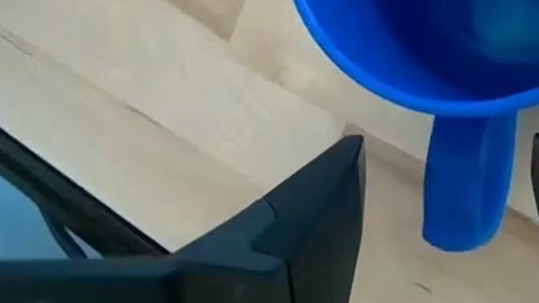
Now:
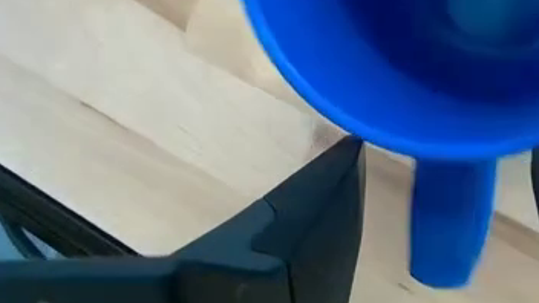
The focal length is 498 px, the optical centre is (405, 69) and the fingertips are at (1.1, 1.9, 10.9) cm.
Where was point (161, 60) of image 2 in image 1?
[206, 68]
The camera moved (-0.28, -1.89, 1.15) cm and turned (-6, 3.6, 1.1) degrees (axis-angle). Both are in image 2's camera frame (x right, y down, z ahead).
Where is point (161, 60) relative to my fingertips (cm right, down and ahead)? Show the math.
Match in image 1: (206, 68)
Lens distortion: small
Corrected for the turn = (206, 68) rotated by (6, -3.6, -1.1) degrees = (167, 19)
Shift in y = 19 - 60 = -41 px
Pixels from centre = 19 - 69 = -50 px
Depth = (focal length * move down - pixels from centre * move ahead) / shift = (498 * (-1.89) - (-50) * 1.15) / (-41) = (-941.22 - (-57.5)) / (-41) = -883.72 / (-41) = 21.6 cm
Right of the camera = (x - centre x) * depth / focal length = (161 - 405) * 21.6 / 498 = -10.6 cm
Down from the camera = (y - centre y) * depth / focal length = (60 - 69) * 21.6 / 498 = -0.4 cm
From the fingertips = (right, down, depth) - fingertips = (-10.6, -0.4, 21.6) - (1.1, 1.9, 10.9) = (-11.7, -2.3, 10.7) cm
Between the fingers? no
